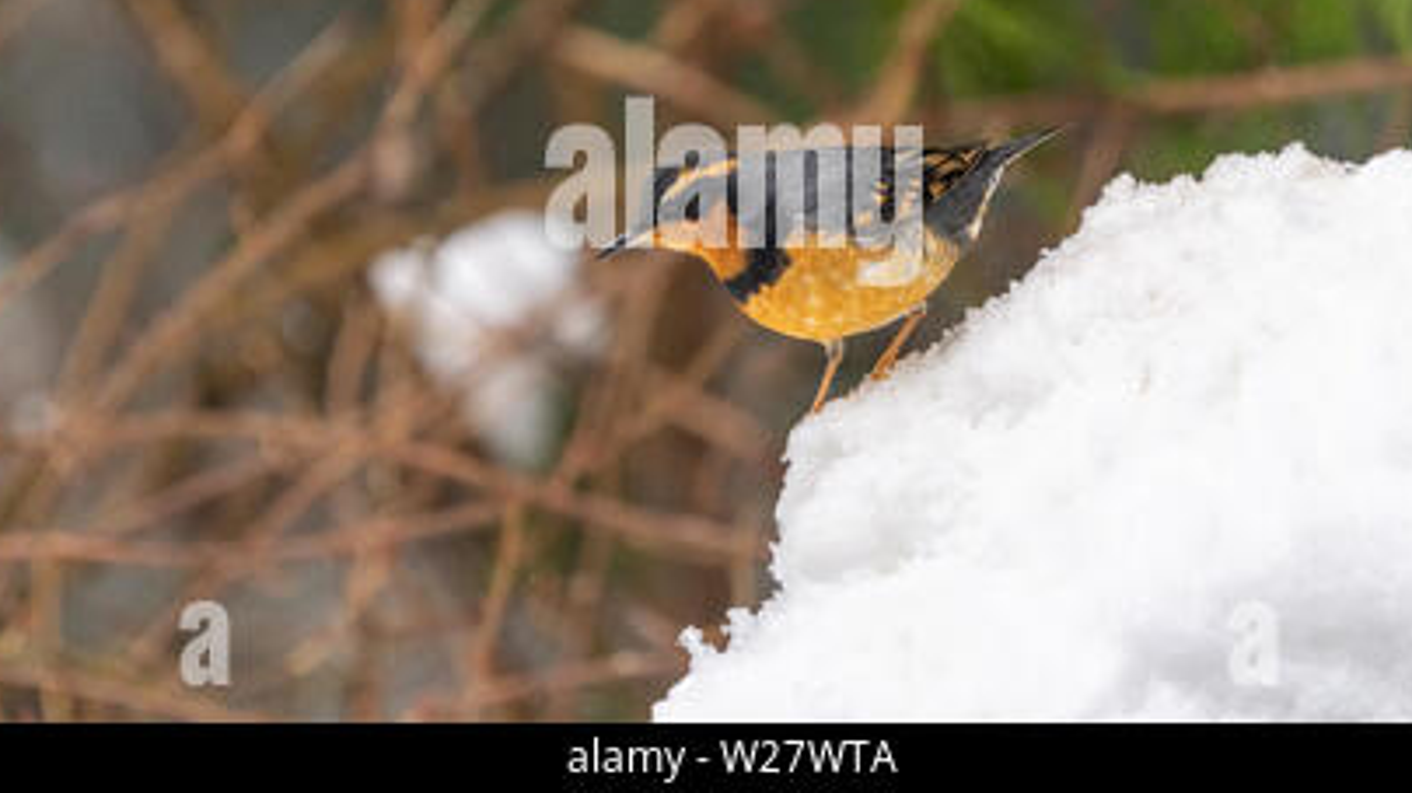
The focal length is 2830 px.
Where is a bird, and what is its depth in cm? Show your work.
Location: (830, 232)
Edges: (599, 253), (1064, 127)
Size in the image = √((1064 - 599)² + (253 - 127)²) = 482 px
Real size ≈ 21.5 cm
Distance from the camera = focal length · real size / size in the image = 2830 · 21.5 / 482 = 126.2 cm
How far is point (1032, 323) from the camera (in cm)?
119.0
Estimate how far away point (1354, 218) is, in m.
1.17
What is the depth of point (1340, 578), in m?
1.04
